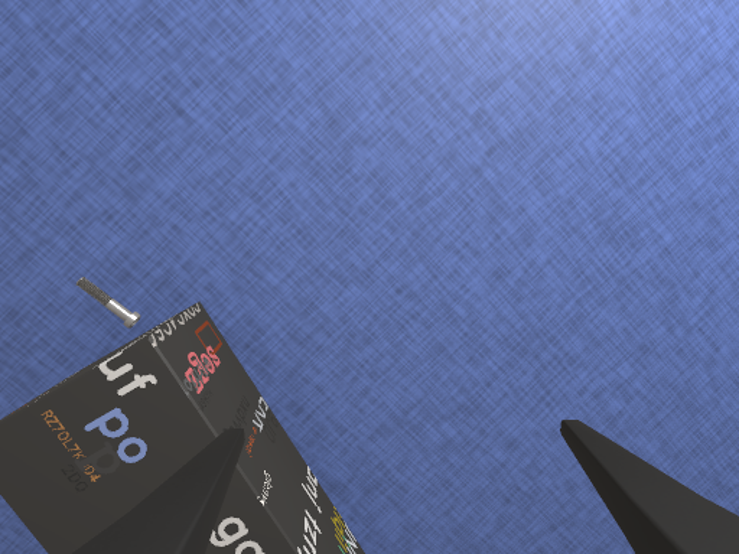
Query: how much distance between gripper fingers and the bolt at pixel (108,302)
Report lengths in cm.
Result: 15.3 cm from the fingertips.
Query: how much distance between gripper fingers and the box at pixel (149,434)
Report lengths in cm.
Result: 9.0 cm from the fingertips.
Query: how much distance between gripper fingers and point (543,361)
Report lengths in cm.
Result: 13.9 cm from the fingertips.
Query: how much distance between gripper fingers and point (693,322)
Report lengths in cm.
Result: 20.4 cm from the fingertips.
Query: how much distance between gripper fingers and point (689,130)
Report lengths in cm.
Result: 21.9 cm from the fingertips.
